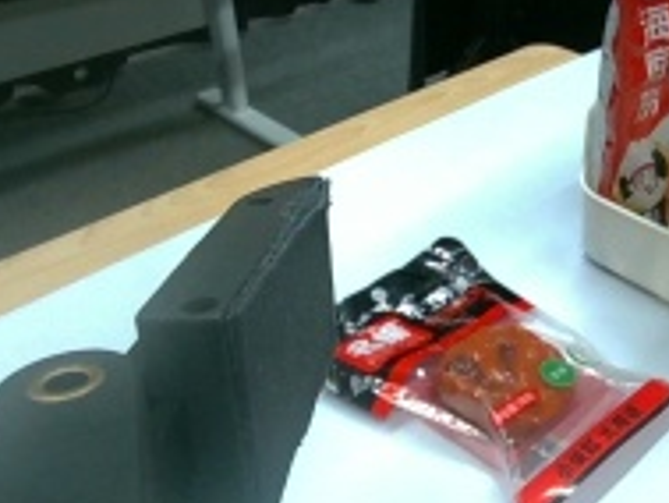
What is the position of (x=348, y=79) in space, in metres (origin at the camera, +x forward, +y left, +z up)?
(2.257, -0.051, 0.492)

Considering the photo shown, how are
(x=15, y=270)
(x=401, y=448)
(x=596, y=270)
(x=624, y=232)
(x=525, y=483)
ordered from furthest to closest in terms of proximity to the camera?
(x=15, y=270) → (x=596, y=270) → (x=624, y=232) → (x=401, y=448) → (x=525, y=483)

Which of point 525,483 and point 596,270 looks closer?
point 525,483

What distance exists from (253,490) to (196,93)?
7.292 ft

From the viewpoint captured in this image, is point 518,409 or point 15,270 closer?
point 518,409

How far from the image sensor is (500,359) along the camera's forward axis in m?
0.341

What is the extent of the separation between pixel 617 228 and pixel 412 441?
157 millimetres

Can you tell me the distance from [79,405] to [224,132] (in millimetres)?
2015

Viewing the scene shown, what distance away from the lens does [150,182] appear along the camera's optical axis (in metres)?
1.866

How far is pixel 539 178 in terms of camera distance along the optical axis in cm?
50.7

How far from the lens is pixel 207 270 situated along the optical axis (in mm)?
85

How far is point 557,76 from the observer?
64.6 cm

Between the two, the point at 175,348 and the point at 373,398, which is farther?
the point at 373,398

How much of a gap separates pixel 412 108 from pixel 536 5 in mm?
1056

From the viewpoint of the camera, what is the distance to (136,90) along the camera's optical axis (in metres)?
2.279

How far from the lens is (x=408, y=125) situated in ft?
1.989

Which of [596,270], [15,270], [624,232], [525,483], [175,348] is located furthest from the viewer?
[15,270]

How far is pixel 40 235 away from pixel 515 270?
1463 mm

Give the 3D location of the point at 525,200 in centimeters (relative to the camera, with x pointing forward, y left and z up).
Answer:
(48.8, -12.5, 3.4)

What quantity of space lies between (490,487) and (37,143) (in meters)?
1.931

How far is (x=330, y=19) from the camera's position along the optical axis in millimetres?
2674

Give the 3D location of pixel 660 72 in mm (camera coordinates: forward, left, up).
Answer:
(355, -159, 88)

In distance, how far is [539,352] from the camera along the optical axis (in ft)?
1.128
